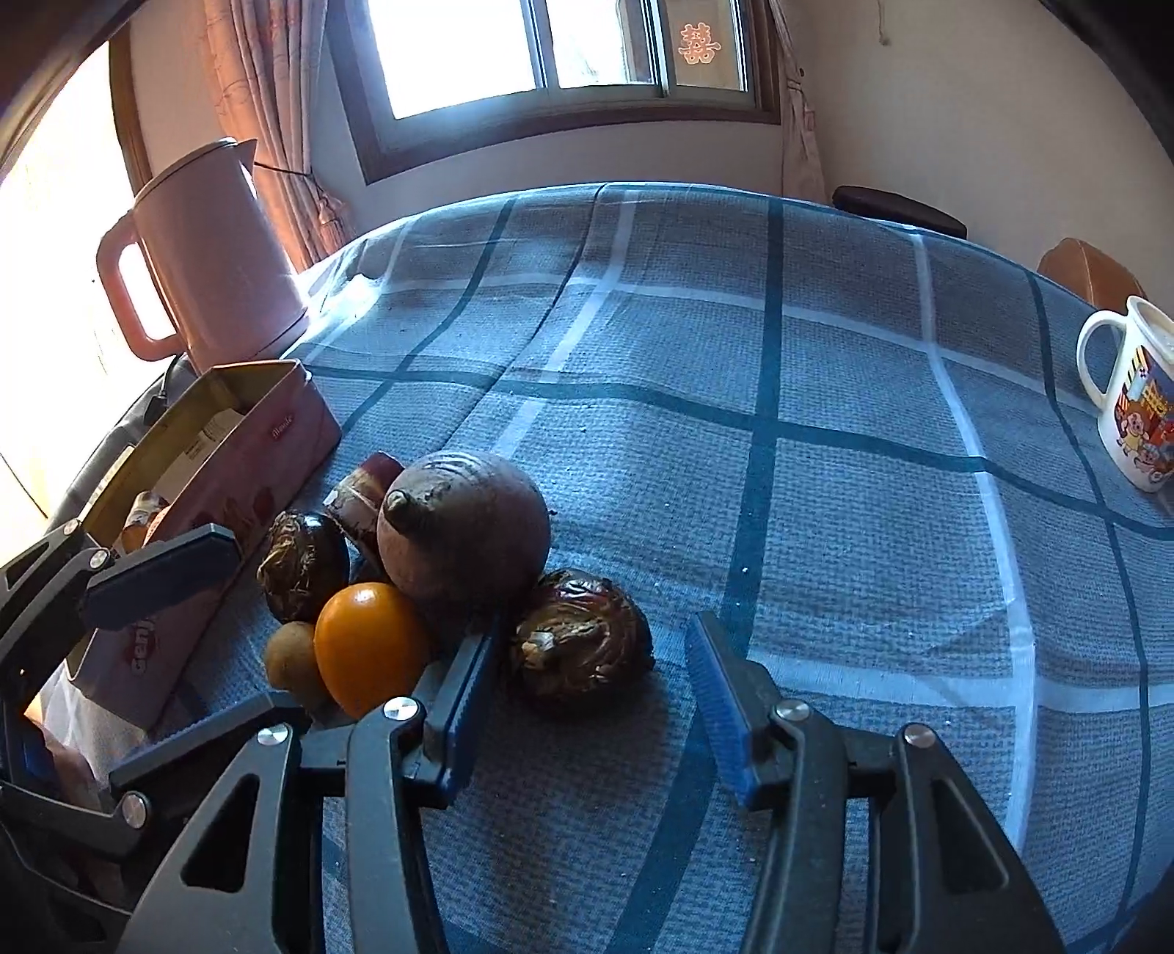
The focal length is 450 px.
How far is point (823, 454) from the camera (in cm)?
16.2
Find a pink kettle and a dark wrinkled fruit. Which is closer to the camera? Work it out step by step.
Pink kettle: at (242, 306), depth: about 27.7 cm
Dark wrinkled fruit: at (580, 643), depth: about 10.1 cm
Comparison: 10.1 < 27.7
Closer to the camera: dark wrinkled fruit
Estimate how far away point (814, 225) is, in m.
0.227
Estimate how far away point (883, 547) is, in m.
0.130
